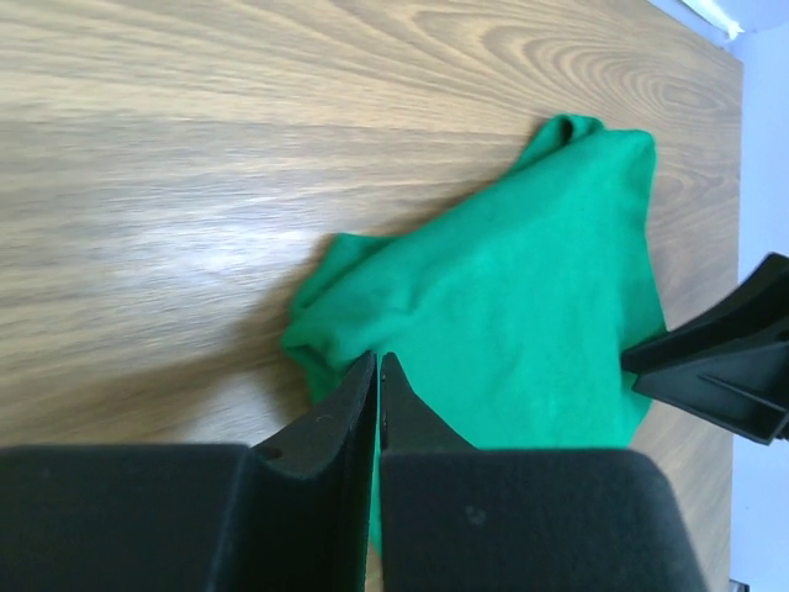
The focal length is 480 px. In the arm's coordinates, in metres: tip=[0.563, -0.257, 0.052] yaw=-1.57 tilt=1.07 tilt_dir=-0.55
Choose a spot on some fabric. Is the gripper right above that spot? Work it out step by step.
Fabric: pixel (508, 305)
Spot straight below the gripper: (359, 352)
Error right in the image ~ 0.095 m
Error up in the image ~ 0.011 m
Image right, in the arm's axes = (cos(yaw), sin(yaw)) = (cos(-1.57), sin(-1.57)) = (0.001, -1.000)
Image up, in the arm's axes = (-sin(yaw), cos(yaw)) = (1.000, 0.001)
Move = error right * image right + error up * image up = 0.095 * (0.001, -1.000) + 0.011 * (1.000, 0.001) = (0.011, -0.095) m
New position = tip + move = (0.563, -0.257) + (0.011, -0.095) = (0.574, -0.352) m
Length of the move = sqrt(0.011**2 + (-0.095)**2) = 0.096 m
Lined up (within 0.02 m)? 0.096 >= 0.02, so no
